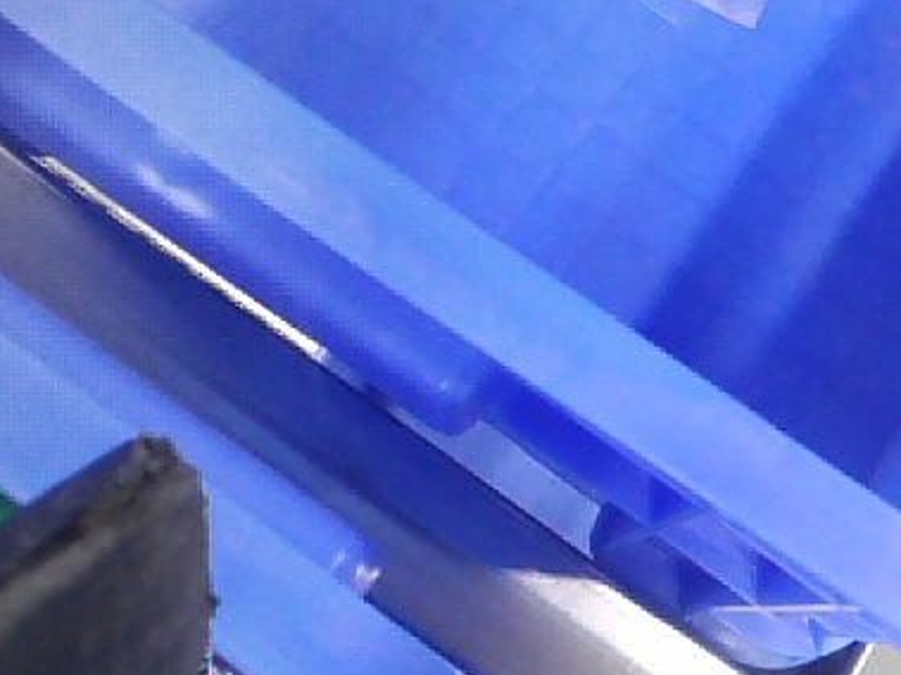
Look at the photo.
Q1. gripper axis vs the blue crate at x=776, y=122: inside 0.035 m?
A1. No

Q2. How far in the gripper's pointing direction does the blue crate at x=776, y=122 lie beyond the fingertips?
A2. I'd say 10 in.

